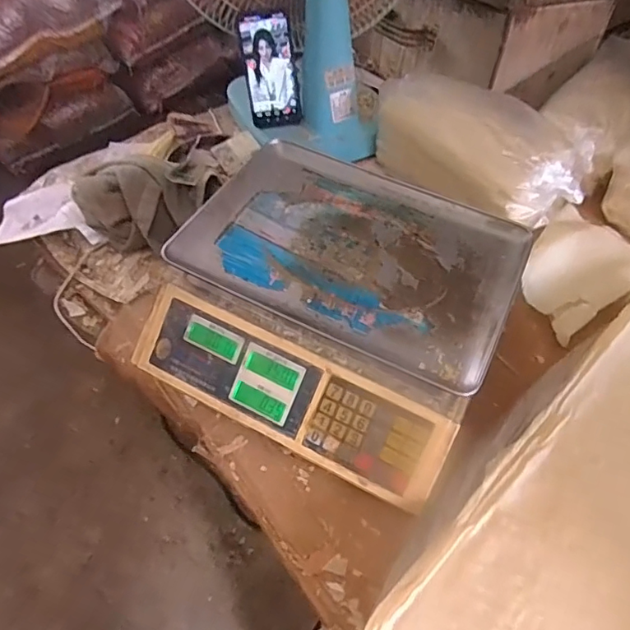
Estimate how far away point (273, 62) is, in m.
0.749
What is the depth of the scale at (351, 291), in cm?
56.2
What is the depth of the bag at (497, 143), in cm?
71.4
